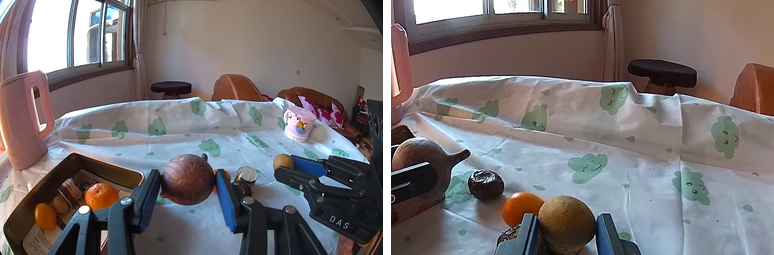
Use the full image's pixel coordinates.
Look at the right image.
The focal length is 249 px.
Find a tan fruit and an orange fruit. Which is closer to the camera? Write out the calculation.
Tan fruit: at (567, 220), depth ~ 11.0 cm
Orange fruit: at (522, 207), depth ~ 20.0 cm
Compare the depths: 11.0 < 20.0
Closer to the camera: tan fruit
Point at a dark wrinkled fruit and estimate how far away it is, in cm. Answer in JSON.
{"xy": [485, 184], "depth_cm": 23.4}
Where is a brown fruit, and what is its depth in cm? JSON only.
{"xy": [420, 157], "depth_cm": 14.1}
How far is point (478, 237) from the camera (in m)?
0.199
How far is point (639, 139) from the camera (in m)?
0.324
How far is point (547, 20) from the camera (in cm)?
167.0
